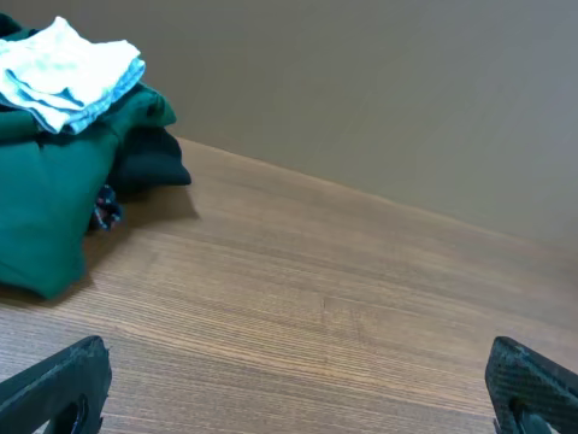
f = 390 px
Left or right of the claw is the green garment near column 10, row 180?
left
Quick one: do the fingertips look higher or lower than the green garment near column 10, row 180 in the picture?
lower
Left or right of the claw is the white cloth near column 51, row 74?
left
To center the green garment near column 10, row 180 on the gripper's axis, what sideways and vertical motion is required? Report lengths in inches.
left 8.5 inches, then down 1.1 inches
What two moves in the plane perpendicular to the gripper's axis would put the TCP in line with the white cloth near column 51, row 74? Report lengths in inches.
left 8.3 inches, then up 1.5 inches
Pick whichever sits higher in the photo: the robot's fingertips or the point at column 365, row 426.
the robot's fingertips
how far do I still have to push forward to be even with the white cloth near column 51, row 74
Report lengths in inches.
10.7 inches
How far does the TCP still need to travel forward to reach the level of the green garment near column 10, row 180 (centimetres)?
19.7 centimetres
